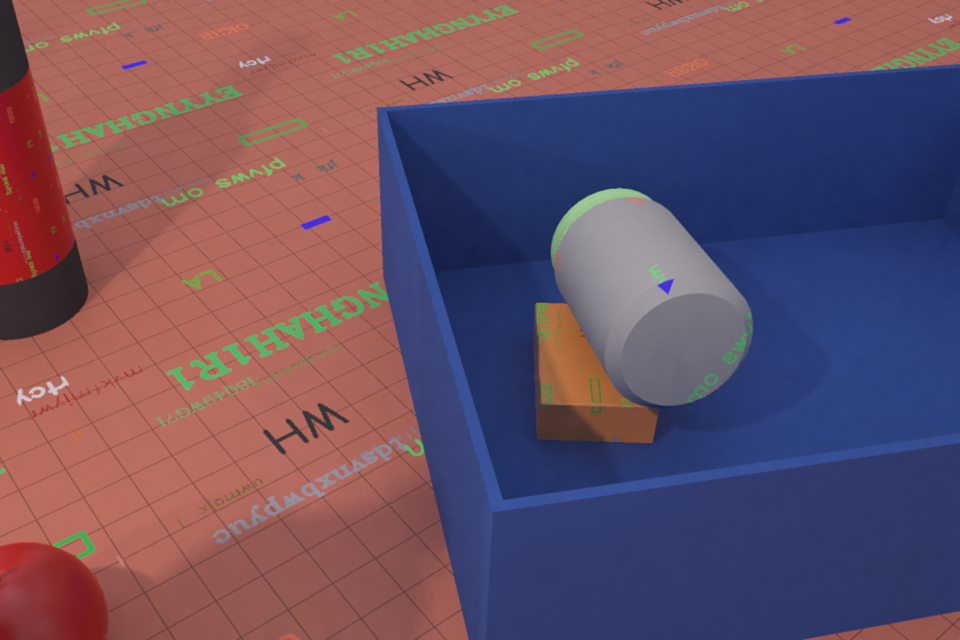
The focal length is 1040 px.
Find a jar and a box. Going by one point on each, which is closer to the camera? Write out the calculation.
Jar: pixel (649, 300), depth ≈ 47.6 cm
Box: pixel (579, 387), depth ≈ 54.5 cm
Compare the depths: 47.6 < 54.5
Closer: jar
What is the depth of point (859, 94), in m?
0.65
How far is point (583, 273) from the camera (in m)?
0.52
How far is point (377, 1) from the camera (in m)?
1.00
